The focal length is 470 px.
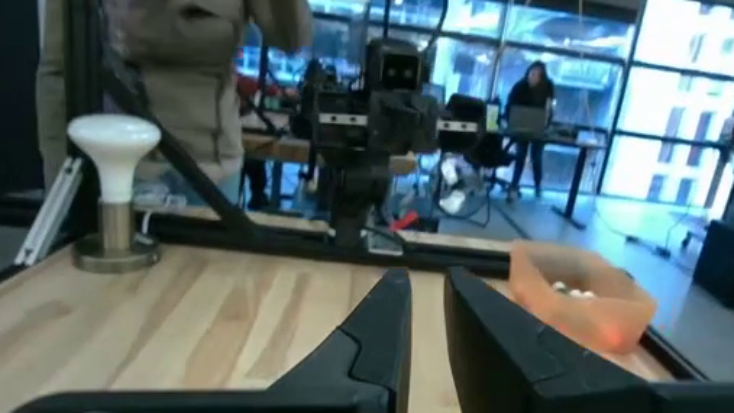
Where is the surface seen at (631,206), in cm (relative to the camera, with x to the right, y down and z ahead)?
(277.8, -0.1, 479.0)

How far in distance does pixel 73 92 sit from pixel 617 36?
5040 mm

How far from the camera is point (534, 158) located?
4.35m

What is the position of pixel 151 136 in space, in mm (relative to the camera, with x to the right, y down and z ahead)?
(-250, -81, 563)

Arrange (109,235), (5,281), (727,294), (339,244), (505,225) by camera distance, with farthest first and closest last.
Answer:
(505,225) > (727,294) > (339,244) > (109,235) > (5,281)

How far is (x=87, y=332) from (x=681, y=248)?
430.2cm

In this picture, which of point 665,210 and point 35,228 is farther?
point 665,210

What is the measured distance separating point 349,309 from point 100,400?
52.3 centimetres

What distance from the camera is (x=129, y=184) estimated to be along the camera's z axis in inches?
22.85

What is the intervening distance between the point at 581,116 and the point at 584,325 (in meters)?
4.74

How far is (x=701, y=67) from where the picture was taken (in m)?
4.44

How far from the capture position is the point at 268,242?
67.4 centimetres

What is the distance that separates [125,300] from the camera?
0.51m

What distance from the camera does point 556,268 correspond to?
0.67 m

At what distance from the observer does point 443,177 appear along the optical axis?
3.99 meters

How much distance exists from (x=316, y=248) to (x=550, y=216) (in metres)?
4.09

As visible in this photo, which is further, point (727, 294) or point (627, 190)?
point (627, 190)

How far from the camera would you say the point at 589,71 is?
4605 millimetres

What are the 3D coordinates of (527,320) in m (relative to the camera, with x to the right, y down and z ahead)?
(0.027, 0.019, 0.076)

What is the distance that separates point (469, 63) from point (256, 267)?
14.774 feet

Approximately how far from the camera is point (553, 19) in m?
4.53

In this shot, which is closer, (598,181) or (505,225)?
(505,225)

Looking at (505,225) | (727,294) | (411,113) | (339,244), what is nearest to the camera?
(411,113)
